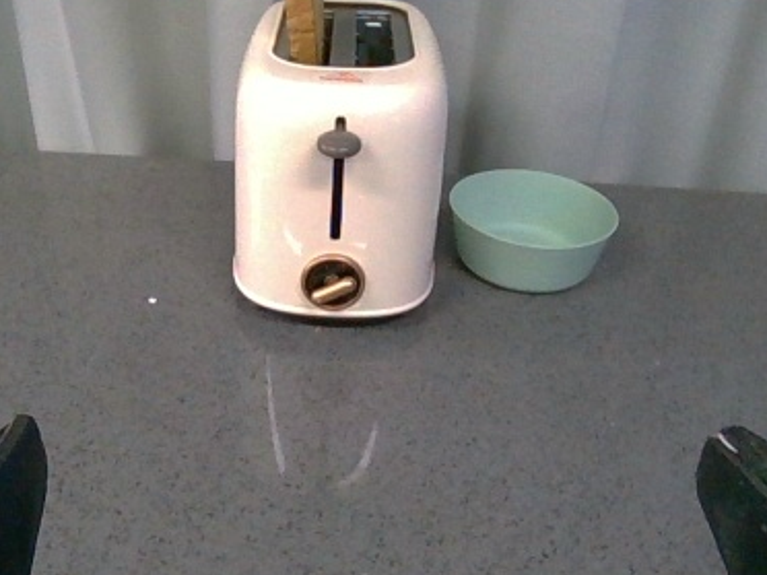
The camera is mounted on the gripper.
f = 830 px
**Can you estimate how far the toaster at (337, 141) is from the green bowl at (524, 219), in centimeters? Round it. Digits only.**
27

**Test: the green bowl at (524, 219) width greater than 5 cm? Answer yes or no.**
yes

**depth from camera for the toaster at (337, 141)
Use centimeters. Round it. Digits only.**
44

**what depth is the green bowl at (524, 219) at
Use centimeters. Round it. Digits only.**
66

